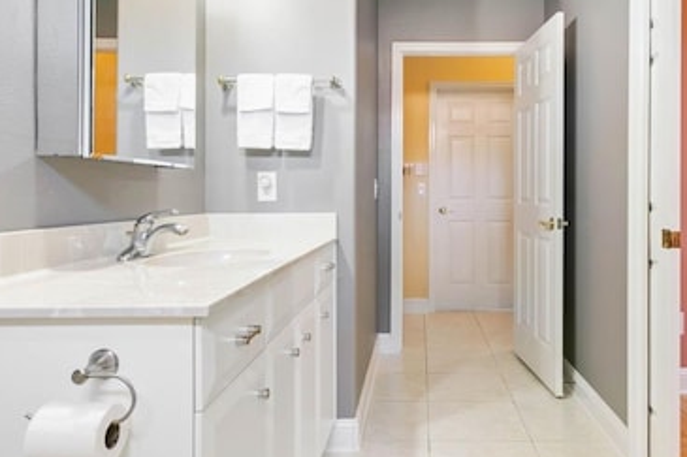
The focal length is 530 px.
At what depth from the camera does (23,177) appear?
1288mm

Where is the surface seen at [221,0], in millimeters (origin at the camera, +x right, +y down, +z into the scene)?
(-490, -940, 2187)

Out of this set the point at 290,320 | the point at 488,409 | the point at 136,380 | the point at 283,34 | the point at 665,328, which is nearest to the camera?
the point at 136,380

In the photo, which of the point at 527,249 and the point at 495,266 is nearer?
the point at 527,249

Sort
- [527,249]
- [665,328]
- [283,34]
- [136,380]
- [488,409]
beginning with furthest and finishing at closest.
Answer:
1. [527,249]
2. [488,409]
3. [283,34]
4. [665,328]
5. [136,380]

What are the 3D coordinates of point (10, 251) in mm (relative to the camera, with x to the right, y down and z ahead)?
(-691, 41, 1220)

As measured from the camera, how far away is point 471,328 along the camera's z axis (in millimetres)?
4133

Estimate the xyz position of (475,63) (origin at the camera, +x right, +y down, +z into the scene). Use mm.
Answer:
(1193, -1487, 4549)

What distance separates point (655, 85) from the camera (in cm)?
176

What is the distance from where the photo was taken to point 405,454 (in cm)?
216

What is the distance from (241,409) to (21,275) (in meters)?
0.57

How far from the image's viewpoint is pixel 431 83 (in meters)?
4.58

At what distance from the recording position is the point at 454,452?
2.15 meters

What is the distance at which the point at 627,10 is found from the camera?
1900 mm

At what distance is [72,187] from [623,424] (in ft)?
6.87

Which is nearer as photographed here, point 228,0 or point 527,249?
point 228,0

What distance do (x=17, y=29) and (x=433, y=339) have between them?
3.20m

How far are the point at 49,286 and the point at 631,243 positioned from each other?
1818 millimetres

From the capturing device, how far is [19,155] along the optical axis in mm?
1273

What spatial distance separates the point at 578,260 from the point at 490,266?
206 cm

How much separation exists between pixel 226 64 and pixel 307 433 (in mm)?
1437

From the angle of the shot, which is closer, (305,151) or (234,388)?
(234,388)

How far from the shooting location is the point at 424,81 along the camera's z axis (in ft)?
15.2
